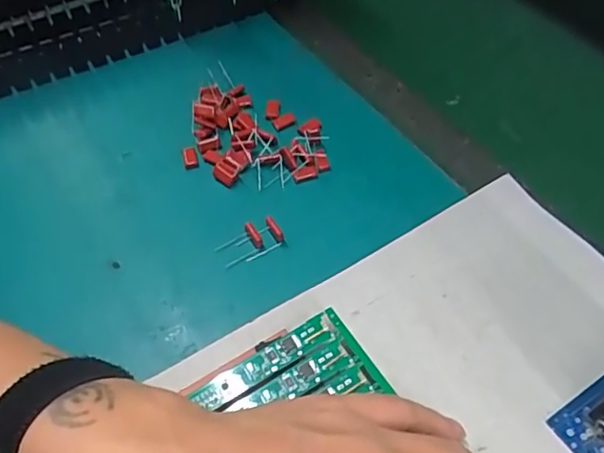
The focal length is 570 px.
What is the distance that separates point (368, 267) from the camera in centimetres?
33.8

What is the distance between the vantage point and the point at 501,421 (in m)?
0.285

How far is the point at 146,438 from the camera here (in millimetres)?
201

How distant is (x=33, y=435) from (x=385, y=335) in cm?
18.1

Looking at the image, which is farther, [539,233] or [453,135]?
[453,135]

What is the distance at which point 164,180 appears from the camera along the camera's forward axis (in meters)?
0.386

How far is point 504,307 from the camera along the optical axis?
318 millimetres

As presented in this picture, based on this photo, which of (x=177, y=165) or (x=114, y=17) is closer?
(x=177, y=165)

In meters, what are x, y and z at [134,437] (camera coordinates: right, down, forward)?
(-0.059, 0.074, 0.201)

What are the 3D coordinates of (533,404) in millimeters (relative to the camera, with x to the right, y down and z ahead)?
(116, 89, 287)

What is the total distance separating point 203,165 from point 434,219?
0.159 metres

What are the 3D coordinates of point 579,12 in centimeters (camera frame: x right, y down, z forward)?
(35.4, -27.3, 72.9)

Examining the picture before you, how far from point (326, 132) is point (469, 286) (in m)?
0.147

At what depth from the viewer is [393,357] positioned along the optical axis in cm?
31.0

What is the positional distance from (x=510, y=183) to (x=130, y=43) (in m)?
0.308

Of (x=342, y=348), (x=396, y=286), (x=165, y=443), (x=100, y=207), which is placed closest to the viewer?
(x=165, y=443)

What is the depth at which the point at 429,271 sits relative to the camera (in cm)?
33.3

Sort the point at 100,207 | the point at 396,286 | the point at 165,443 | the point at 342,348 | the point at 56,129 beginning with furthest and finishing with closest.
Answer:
the point at 56,129, the point at 100,207, the point at 396,286, the point at 342,348, the point at 165,443

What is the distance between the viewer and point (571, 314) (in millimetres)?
307

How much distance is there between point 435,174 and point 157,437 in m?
0.244

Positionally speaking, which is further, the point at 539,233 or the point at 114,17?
the point at 114,17

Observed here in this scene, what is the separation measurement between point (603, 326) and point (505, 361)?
0.175ft

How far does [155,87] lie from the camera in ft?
1.416
